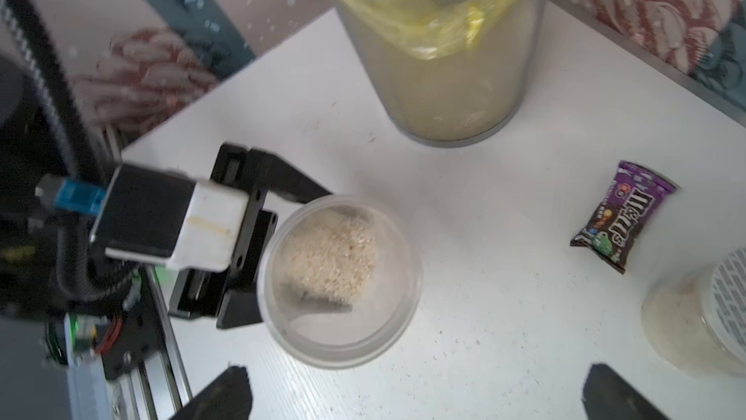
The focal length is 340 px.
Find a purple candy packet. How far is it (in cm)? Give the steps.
Location: (639, 190)
Endpoints: (598, 256), (651, 170)
Apparent size = √((651 - 598)² + (256 - 170)²) = 101 px
Real size ≈ 11.9 cm
Depth = focal length · real size / apparent size = 340 · 11.9 / 101 = 40.1 cm
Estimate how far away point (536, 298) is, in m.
0.38
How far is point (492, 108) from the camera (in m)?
0.43
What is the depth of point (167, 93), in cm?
63.5
